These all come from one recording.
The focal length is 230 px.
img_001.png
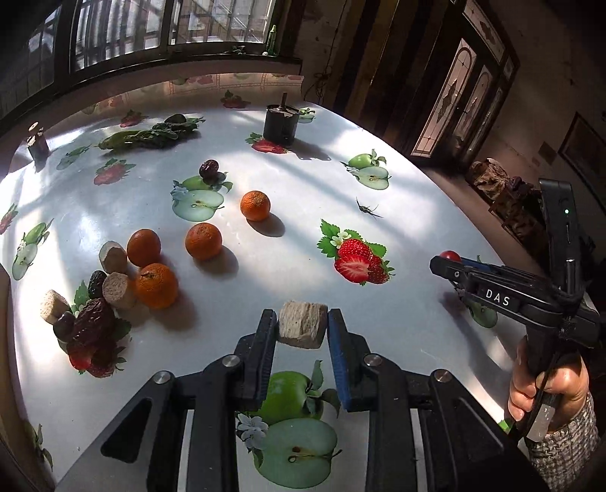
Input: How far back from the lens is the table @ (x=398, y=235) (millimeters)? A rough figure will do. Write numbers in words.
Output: two hundred seventy-five millimetres
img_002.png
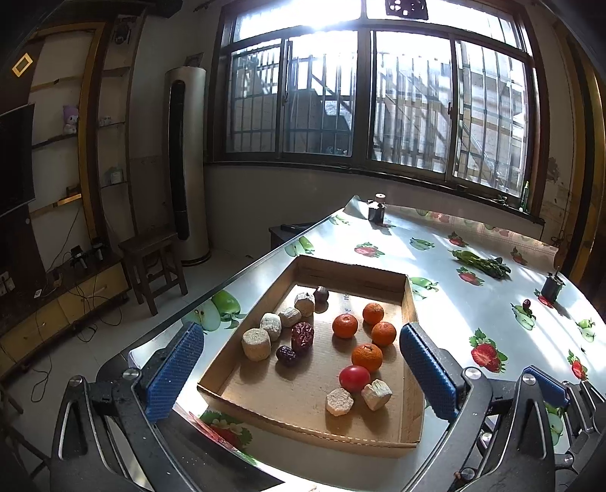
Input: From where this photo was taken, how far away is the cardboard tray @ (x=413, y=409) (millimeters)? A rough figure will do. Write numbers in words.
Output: one hundred seventy-two millimetres
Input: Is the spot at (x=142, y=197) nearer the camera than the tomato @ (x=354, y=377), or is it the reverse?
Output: the tomato @ (x=354, y=377)
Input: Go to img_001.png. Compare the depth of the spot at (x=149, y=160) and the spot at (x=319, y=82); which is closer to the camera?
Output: the spot at (x=149, y=160)
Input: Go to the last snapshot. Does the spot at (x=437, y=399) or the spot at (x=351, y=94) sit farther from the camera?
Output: the spot at (x=351, y=94)
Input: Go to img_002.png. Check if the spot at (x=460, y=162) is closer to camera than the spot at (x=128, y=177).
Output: yes
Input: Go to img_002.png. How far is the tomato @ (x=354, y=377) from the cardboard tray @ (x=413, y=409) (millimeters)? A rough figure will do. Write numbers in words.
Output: seventy-two millimetres
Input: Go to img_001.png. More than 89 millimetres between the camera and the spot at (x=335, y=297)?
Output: yes
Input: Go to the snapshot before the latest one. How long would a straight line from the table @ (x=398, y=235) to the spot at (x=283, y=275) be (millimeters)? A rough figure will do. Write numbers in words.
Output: one hundred sixty millimetres
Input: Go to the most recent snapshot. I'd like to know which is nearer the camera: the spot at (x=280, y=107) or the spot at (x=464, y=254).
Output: the spot at (x=464, y=254)
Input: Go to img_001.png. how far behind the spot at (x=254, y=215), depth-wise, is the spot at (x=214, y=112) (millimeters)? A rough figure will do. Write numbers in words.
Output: two hundred ten millimetres
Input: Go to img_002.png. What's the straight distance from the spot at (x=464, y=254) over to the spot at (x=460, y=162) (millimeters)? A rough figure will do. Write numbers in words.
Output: one thousand sixty-three millimetres
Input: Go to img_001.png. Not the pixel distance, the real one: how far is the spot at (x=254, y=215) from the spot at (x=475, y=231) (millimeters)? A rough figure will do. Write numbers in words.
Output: two hundred ninety-eight millimetres
